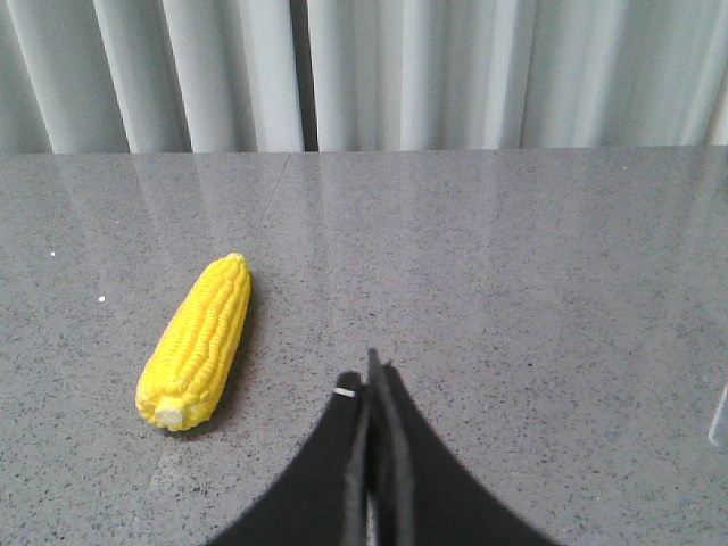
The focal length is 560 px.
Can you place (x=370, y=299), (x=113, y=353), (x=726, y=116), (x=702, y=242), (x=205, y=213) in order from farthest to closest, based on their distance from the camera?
(x=726, y=116)
(x=205, y=213)
(x=702, y=242)
(x=370, y=299)
(x=113, y=353)

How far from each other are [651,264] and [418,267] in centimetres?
20.5

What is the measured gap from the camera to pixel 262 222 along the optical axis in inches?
23.20

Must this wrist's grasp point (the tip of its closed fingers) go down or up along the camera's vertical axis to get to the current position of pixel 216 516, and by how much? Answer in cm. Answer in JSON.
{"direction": "down", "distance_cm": 10.6}

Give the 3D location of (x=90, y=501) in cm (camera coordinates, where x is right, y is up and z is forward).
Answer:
(-15.0, -13.4, 31.4)

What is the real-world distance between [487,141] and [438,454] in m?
0.703

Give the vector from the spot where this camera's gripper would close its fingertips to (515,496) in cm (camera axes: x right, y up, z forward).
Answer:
(8.2, -9.7, 19.2)

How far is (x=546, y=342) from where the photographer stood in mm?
414

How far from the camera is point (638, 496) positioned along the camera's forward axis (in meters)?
0.306

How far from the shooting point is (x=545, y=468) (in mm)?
323

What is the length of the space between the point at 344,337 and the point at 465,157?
384mm

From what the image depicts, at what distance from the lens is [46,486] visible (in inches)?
12.71

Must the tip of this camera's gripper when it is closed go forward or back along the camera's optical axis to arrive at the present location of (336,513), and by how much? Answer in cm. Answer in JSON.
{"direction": "back", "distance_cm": 5.0}

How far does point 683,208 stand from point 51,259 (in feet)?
2.063

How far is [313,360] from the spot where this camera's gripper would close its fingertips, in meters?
0.294

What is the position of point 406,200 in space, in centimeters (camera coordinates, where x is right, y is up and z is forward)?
(5.2, 6.6, 62.3)

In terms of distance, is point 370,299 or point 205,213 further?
point 205,213

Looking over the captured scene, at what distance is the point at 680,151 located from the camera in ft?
2.356

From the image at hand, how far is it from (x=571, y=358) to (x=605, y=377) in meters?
0.025

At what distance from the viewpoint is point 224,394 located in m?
0.380

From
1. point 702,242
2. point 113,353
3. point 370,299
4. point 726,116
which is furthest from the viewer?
point 726,116

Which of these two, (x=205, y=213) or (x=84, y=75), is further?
(x=84, y=75)

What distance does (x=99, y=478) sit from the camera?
32.7cm

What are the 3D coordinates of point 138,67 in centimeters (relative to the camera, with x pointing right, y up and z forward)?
(-28.2, 24.4, 71.8)

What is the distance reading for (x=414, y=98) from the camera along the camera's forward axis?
71.7cm

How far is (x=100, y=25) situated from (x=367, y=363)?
1.830 feet

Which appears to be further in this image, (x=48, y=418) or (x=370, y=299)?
(x=370, y=299)
